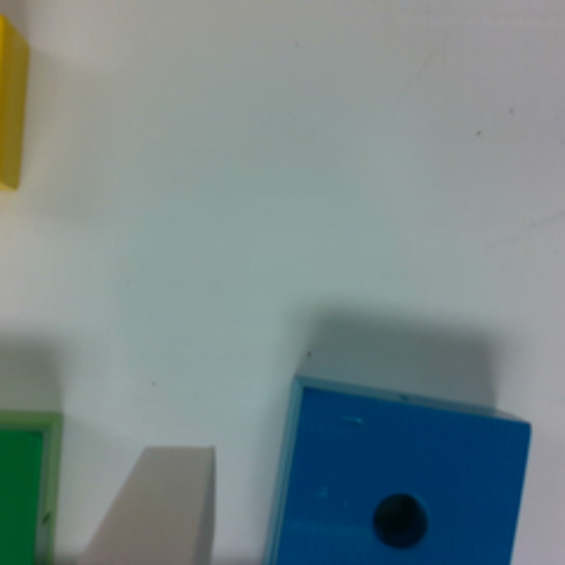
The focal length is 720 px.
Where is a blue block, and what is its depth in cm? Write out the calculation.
Position in the image: (391, 479)
Edge pixels: (282, 470), (519, 507)
Size in the image = √((519 − 282)² + (507 − 470)²) = 240 px
Physical size ≈ 7.1 cm
Distance = focal length × physical size ÷ size in the image = 720 × 7.1 ÷ 240 = 21.3 cm
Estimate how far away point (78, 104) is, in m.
0.242
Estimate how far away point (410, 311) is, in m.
0.246
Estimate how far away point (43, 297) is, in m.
0.241
